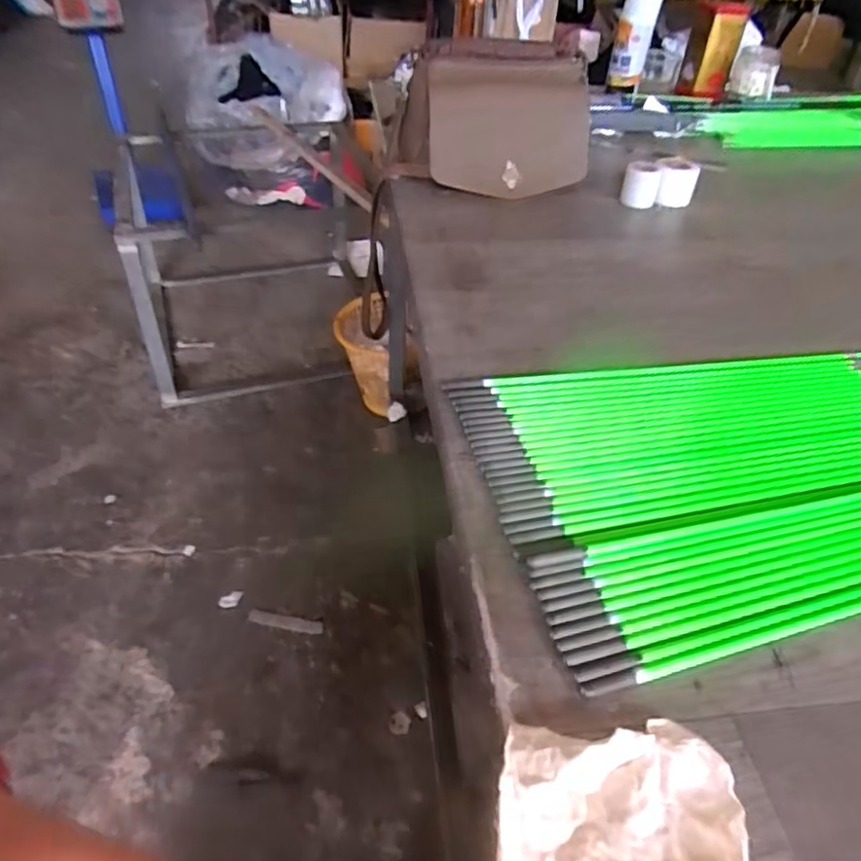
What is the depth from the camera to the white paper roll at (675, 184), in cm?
95.5
